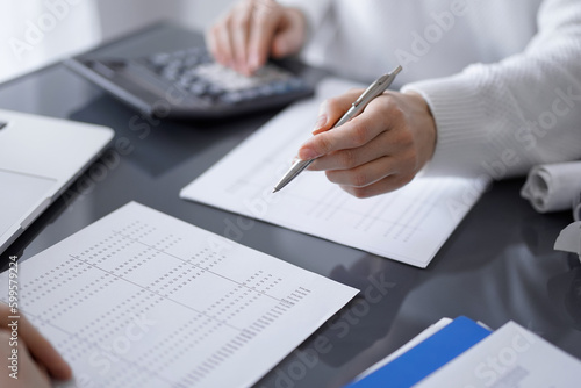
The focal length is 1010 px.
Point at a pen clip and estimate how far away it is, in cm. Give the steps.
Location: (377, 87)
Edge pixels: (353, 107), (401, 67)
Size in pixels = √((401 - 353)² + (107 - 67)²) = 62 px
True size ≈ 4.3 cm
Distance from the camera = focal length × true size / size in pixels = 1010 × 4.3 / 62 = 70.0 cm
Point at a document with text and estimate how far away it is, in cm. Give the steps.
Location: (324, 200)
Edge pixels: (217, 163), (454, 225)
Size in pixels = √((454 - 217)² + (225 - 163)²) = 245 px
True size ≈ 17.9 cm
Distance from the camera = focal length × true size / size in pixels = 1010 × 17.9 / 245 = 73.8 cm
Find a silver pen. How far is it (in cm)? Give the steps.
Location: (343, 120)
Edge pixels: (273, 192), (399, 66)
Size in pixels = √((399 - 273)² + (192 - 66)²) = 178 px
True size ≈ 12.4 cm
Distance from the camera = focal length × true size / size in pixels = 1010 × 12.4 / 178 = 70.4 cm
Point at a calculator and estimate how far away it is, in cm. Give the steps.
Location: (191, 84)
Edge pixels: (65, 63), (311, 93)
Size in pixels = √((311 - 65)² + (93 - 63)²) = 248 px
True size ≈ 21.4 cm
Distance from the camera = focal length × true size / size in pixels = 1010 × 21.4 / 248 = 87.2 cm
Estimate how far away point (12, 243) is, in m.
0.675
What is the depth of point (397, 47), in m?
1.012
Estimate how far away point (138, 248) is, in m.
0.674
